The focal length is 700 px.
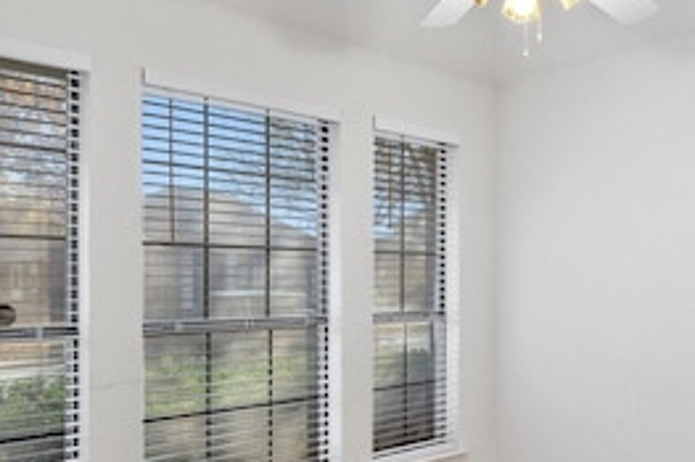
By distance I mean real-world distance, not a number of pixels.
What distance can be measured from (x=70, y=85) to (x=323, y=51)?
1.18 meters

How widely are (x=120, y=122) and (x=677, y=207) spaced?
262cm

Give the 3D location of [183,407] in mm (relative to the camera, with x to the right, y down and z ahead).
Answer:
(-693, 824, 3417)

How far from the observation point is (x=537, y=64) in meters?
4.08

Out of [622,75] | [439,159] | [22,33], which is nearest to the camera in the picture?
[22,33]

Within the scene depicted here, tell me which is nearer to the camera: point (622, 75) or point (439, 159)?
point (622, 75)

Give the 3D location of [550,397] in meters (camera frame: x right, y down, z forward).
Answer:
(1.23, 1.01, 3.98)

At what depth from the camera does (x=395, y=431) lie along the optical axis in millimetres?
4047

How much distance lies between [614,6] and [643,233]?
1.65 meters

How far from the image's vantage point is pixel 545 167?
4.12 meters

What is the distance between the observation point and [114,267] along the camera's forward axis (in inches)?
127

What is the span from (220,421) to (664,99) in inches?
109

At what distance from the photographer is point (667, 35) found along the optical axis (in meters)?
3.39

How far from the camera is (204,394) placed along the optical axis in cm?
347

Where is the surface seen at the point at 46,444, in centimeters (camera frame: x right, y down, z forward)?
(-114, 88, 313)

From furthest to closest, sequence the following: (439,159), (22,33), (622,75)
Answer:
1. (439,159)
2. (622,75)
3. (22,33)

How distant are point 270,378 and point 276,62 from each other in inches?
61.6

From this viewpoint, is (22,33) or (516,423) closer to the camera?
(22,33)

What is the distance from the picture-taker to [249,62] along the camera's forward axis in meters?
3.59

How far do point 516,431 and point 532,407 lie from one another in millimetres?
210

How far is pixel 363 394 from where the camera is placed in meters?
3.81

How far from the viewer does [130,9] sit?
332 centimetres
